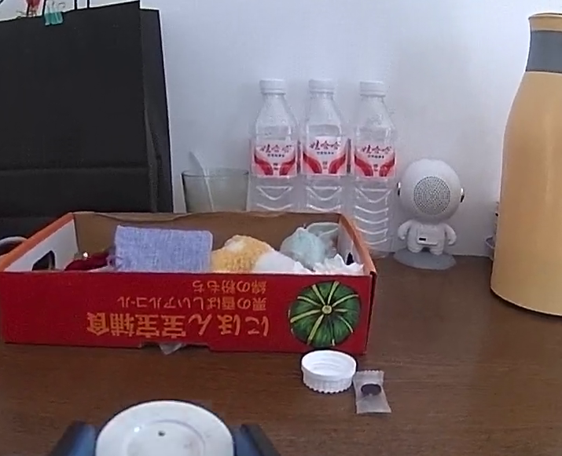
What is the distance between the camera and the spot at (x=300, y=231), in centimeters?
62.2
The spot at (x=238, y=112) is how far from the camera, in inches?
30.5
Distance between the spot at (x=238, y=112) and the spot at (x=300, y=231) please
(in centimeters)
23.3
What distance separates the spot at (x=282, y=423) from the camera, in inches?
14.9
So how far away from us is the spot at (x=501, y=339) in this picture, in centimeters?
52.0
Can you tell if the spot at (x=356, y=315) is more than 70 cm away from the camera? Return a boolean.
False
